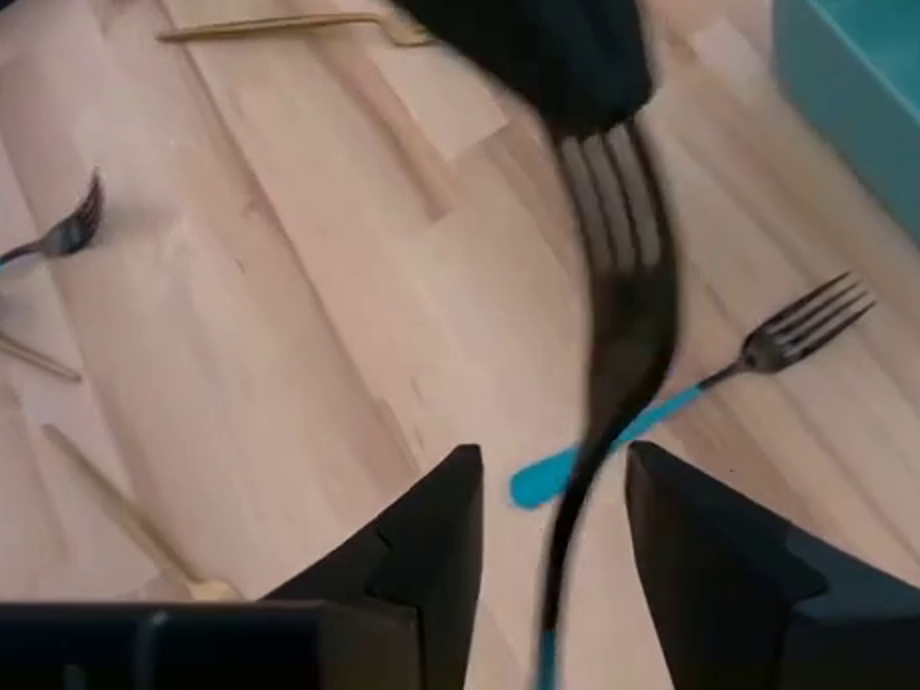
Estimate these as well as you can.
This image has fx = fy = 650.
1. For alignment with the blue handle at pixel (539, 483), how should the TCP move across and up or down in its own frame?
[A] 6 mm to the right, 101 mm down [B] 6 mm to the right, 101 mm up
[A] 6 mm to the right, 101 mm down
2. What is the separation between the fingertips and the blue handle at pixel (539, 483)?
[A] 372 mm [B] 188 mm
[B] 188 mm
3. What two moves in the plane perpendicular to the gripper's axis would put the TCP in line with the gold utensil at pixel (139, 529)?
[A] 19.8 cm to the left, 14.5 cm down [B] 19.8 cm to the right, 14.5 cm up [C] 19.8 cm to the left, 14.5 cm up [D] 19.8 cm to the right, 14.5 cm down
[A] 19.8 cm to the left, 14.5 cm down
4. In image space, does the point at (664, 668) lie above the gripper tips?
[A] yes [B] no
[B] no
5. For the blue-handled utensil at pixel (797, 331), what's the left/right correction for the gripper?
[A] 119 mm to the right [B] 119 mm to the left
[A] 119 mm to the right
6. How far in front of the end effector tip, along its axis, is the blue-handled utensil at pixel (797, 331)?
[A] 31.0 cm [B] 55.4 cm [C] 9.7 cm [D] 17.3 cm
[D] 17.3 cm
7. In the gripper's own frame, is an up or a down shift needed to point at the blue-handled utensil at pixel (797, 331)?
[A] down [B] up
[A] down
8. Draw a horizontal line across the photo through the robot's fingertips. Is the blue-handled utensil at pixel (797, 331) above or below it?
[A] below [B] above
[B] above
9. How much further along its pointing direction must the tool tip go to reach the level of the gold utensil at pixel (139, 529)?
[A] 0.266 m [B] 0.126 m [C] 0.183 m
[C] 0.183 m
